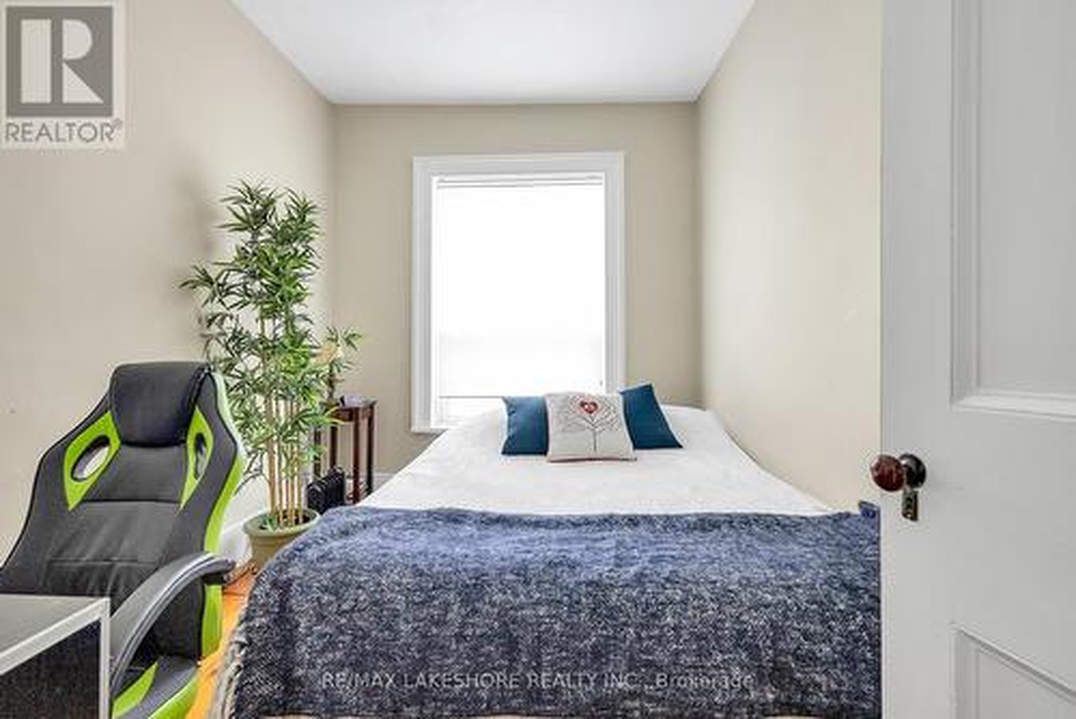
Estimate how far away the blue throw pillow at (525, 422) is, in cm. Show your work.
Opposite edges: (525, 396), (525, 455)
Real size ≈ 28.9 cm
Size in pixels = 455 - 396 = 59 px
Focal length ≈ 590 px
Distance from the camera = focal length × real size / size in pixels = 590 × 28.9 / 59 = 289.0 cm
